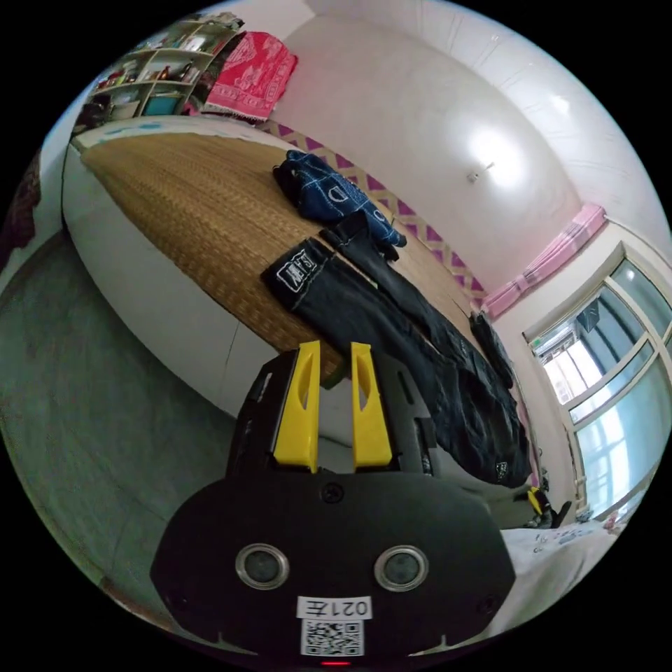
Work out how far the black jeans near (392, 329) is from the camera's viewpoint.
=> The depth of the black jeans near (392, 329) is 31.3 centimeters.
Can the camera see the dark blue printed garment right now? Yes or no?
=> yes
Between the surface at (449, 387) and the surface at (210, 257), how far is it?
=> The segment joining the surface at (210, 257) and the surface at (449, 387) has a length of 46.7 centimeters.
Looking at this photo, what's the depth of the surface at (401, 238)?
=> The distance from the camera to the surface at (401, 238) is 58.2 centimeters.
